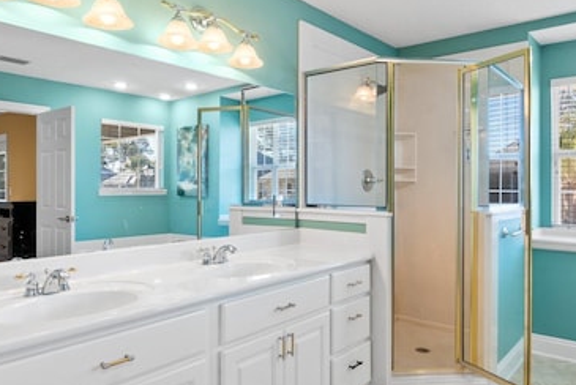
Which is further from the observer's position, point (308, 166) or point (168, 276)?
point (308, 166)

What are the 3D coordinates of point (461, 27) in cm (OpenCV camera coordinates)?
(142, -135, 348)

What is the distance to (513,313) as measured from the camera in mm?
2678

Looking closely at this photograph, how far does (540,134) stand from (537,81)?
1.44 ft

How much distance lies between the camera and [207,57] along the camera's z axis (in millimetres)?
2402

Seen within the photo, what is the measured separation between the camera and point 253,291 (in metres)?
1.83

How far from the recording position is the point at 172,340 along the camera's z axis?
152 centimetres

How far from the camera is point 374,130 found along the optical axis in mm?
2952

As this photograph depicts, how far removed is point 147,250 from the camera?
7.06 feet

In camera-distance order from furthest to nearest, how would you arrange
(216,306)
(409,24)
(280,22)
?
(409,24), (280,22), (216,306)

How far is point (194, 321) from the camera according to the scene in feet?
5.23

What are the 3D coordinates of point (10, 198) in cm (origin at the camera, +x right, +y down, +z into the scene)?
(-107, 2, 175)

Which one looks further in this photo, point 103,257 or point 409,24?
point 409,24

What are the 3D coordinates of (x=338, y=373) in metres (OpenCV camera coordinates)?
(0.27, 0.94, 2.32)

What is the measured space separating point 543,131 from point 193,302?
3.27 meters

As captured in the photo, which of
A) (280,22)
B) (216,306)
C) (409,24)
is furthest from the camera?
(409,24)

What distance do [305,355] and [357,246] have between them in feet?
2.64

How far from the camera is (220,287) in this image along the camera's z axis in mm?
1711

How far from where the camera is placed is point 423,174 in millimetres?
3800

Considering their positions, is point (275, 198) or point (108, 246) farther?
point (275, 198)

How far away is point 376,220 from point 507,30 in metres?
2.08

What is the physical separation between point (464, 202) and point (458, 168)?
24 cm

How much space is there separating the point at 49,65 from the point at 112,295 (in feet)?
3.24
